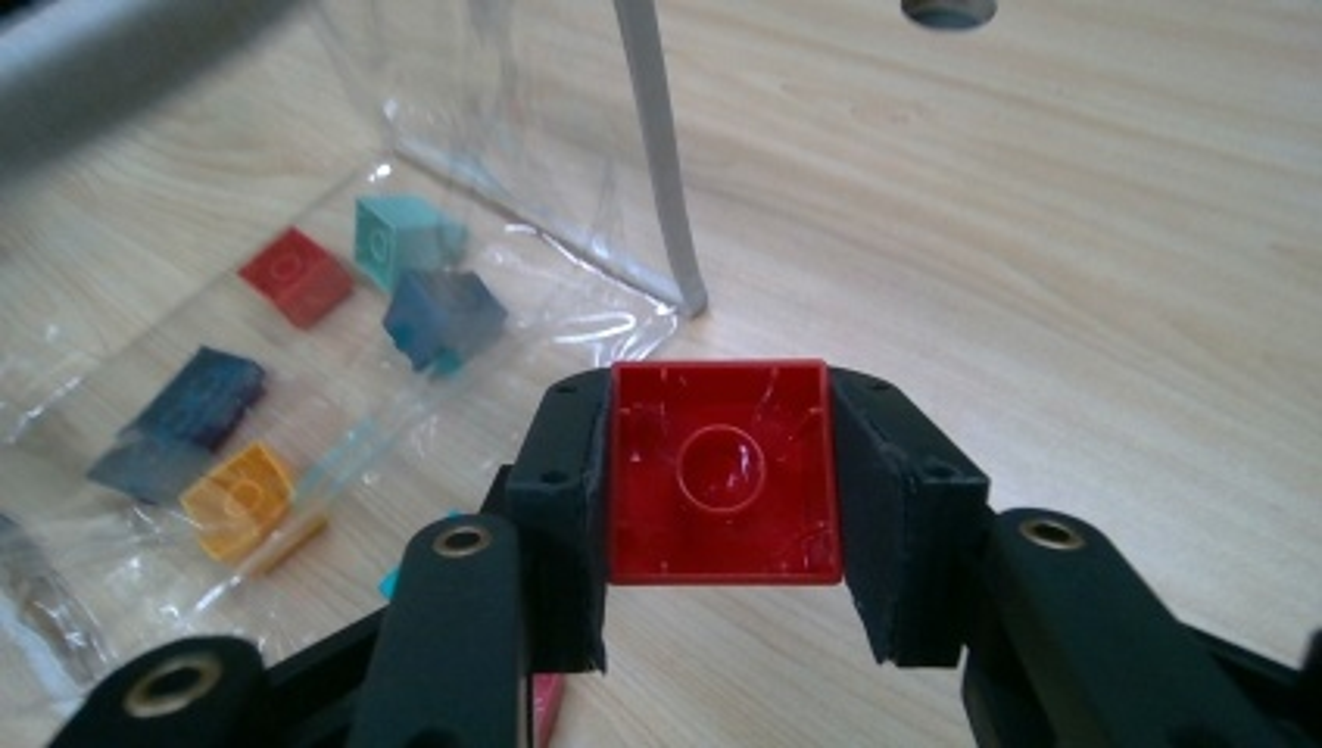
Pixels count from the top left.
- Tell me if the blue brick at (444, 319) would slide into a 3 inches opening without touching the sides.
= Yep.
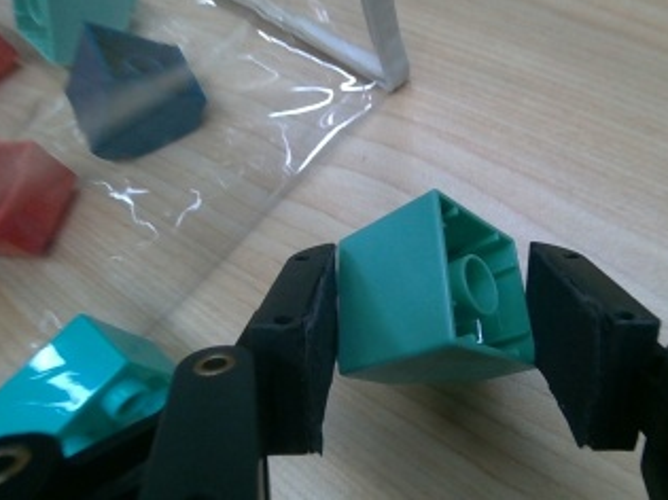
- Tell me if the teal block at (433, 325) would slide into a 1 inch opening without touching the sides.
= Nope.
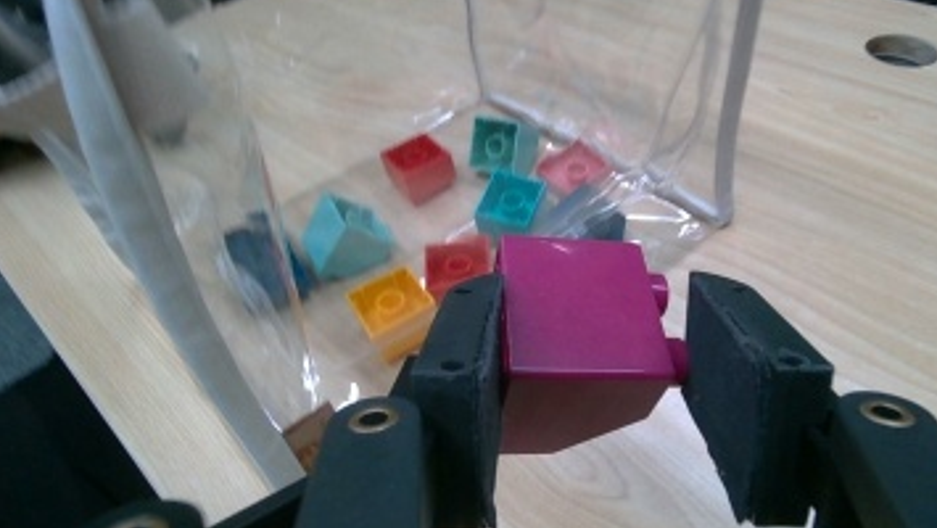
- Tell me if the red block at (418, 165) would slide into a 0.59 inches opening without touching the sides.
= Nope.
